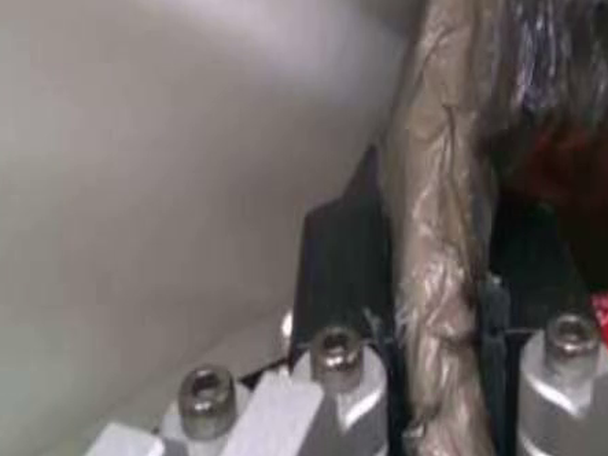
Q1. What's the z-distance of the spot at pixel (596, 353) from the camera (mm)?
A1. 92 millimeters.

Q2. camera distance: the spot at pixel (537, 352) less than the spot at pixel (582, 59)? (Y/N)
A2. Y.

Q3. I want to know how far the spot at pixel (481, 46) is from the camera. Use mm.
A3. 117 millimeters.

